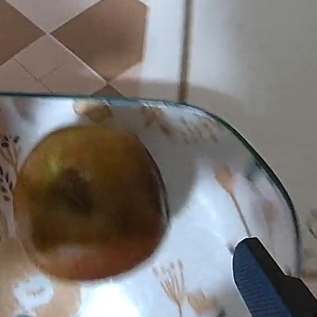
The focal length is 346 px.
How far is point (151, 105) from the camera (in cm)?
15.0
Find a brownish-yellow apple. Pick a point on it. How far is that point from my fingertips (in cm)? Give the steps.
Where the fingertips would meet: at (113, 243), depth ~ 12.9 cm
Brownish-yellow apple: at (93, 202), depth ~ 11.7 cm
Forward = object depth - fingertip depth = 11.7 - 12.9 = -1.2 cm
Right of the fingertips ~ -0.7 cm
Down from the fingertips ~ -1.8 cm
Straight-line distance = sqrt(forward**2 + right**2 + down**2) = sqrt((-1.2)**2 + (-0.7)**2 + (-1.8)**2) = 2.3 cm
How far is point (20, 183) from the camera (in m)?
0.128
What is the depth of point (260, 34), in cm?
16.7
